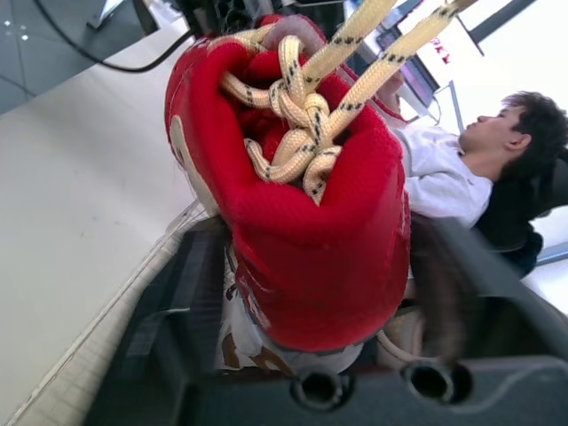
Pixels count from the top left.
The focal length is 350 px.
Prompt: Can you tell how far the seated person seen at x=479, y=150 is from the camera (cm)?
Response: 108.6 centimetres

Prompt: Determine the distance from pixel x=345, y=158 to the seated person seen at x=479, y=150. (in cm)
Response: 119.2 centimetres

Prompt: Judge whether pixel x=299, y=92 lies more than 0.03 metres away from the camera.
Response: Yes

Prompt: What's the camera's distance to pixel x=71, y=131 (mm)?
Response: 354 millimetres

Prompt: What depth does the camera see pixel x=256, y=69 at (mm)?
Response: 84 millimetres

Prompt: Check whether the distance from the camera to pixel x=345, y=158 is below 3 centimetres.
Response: No

